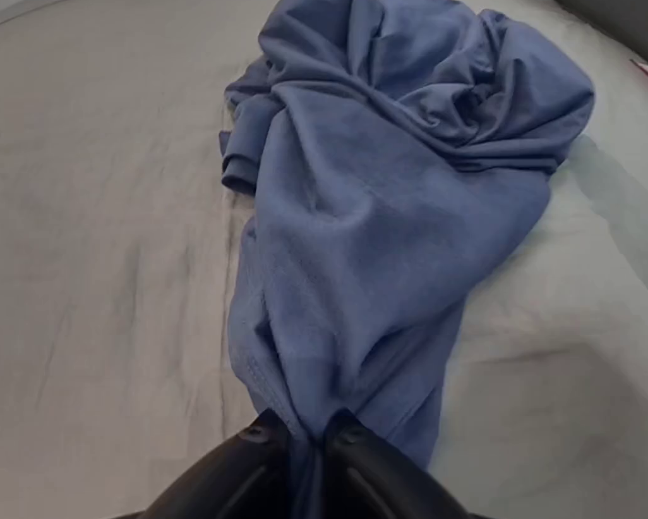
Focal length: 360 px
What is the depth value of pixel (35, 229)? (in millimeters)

Around 165 millimeters.

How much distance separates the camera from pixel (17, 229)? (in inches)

I'd say 6 inches.

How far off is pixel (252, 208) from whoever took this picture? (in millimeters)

Roughly 182 millimeters.

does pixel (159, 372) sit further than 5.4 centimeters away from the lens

yes

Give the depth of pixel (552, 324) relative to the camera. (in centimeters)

About 15 centimeters from the camera.

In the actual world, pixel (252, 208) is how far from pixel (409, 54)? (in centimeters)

About 15 centimeters apart.

